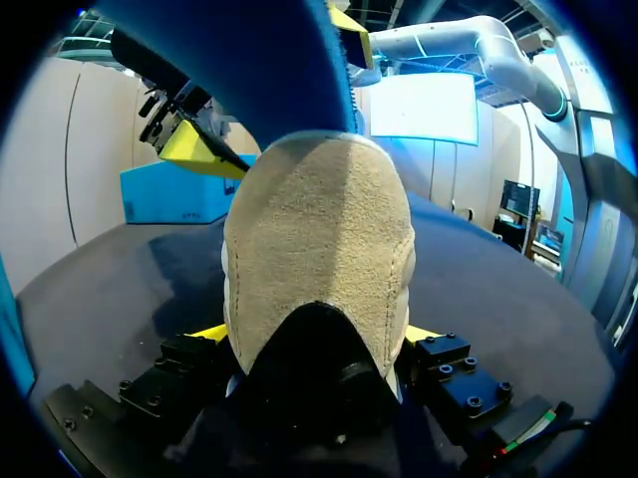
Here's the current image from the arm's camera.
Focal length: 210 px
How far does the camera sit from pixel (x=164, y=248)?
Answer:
Roughly 26.8 cm from the viewpoint.
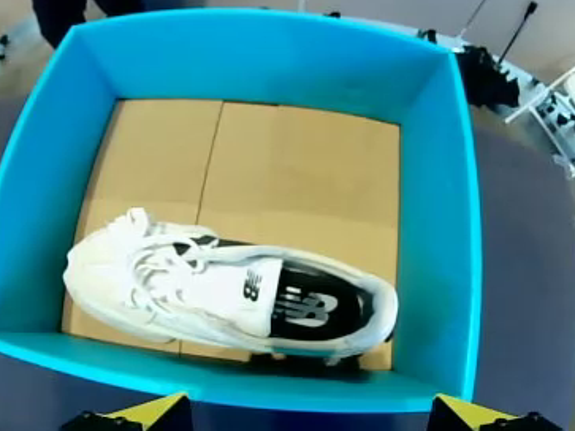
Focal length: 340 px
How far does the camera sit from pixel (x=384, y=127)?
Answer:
Roughly 38.1 cm from the viewpoint.
